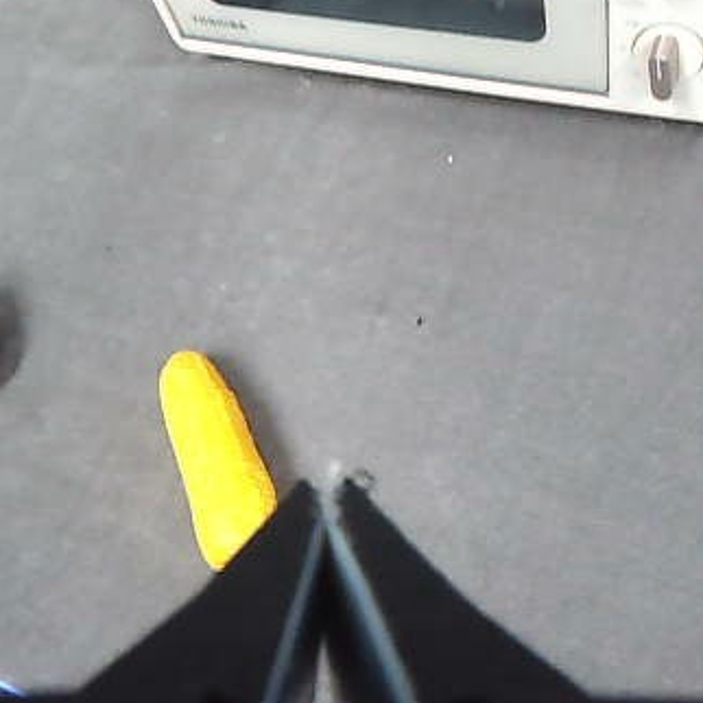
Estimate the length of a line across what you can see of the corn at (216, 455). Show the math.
Actual size ≈ 4.2 cm
Endpoints: (178, 466), (258, 444)
Size in the image = sqrt((258 - 178)^2 + (466 - 444)^2) = 83 px
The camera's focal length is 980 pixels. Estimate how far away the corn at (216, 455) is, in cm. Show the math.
Depth = focal length * actual size / size in the image = 980 * 4.2 / 83 = 49.6 cm
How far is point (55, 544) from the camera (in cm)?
53.8
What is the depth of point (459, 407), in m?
0.521
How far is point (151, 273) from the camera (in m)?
0.616
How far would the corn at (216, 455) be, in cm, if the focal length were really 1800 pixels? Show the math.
Depth = focal length * actual size / size in the image = 1800 * 4.2 / 83 = 91.1 cm
